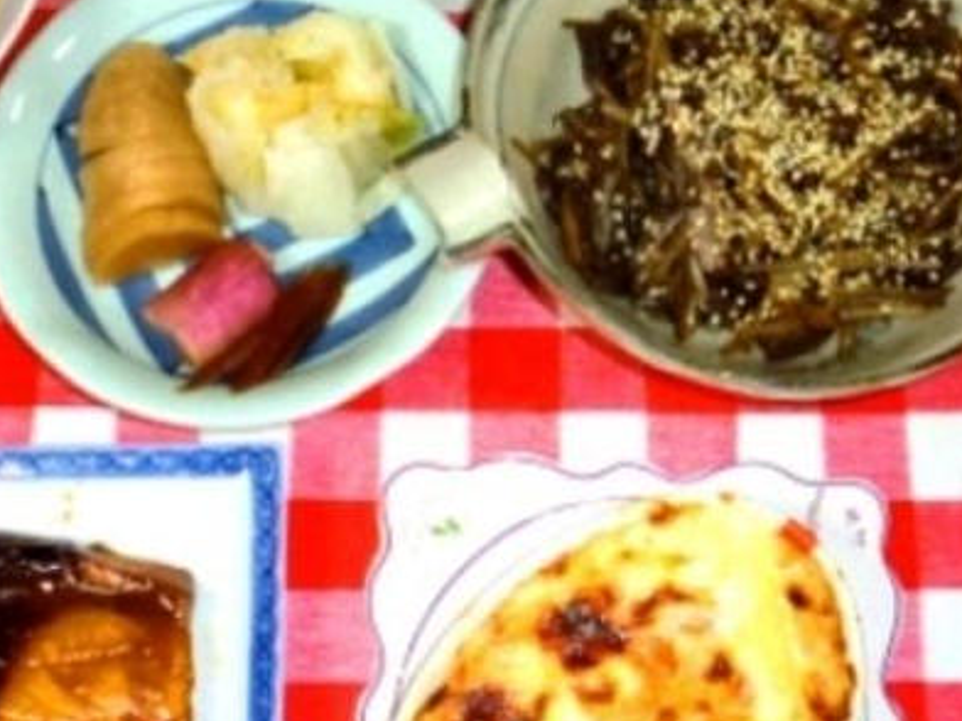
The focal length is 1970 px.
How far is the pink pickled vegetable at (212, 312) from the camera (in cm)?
69.8
